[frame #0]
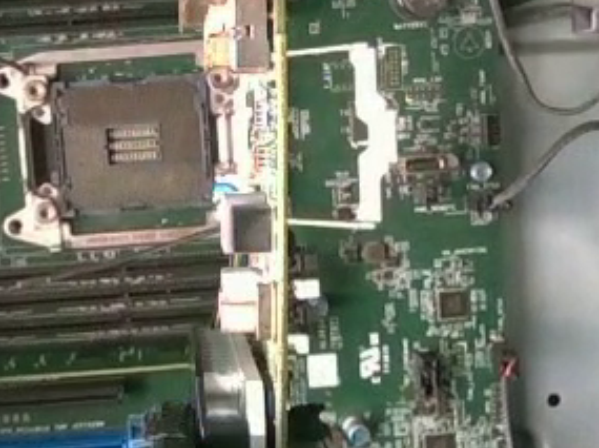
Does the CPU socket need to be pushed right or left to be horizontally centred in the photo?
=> Right.
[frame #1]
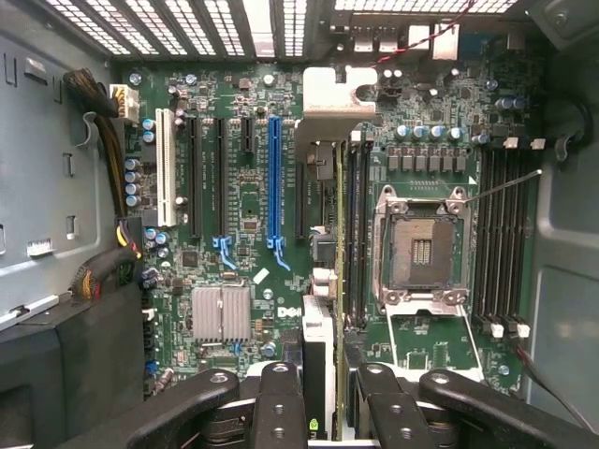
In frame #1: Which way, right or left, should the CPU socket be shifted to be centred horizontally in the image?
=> Left.
